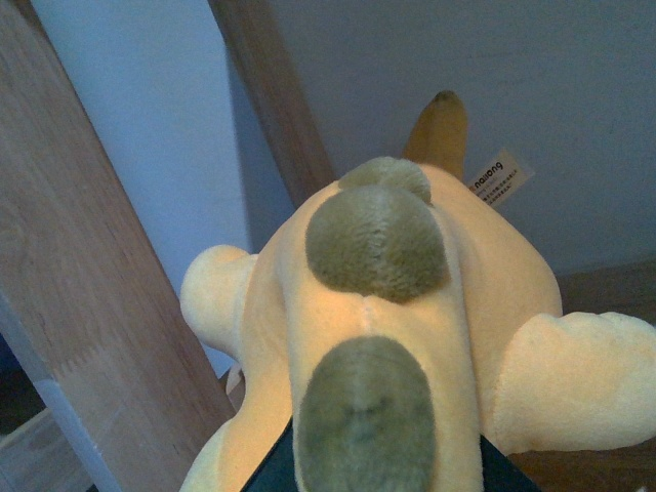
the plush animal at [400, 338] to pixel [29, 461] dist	17.7 inches
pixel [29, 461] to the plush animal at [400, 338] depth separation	11.9 inches
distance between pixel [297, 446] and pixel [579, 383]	3.4 inches
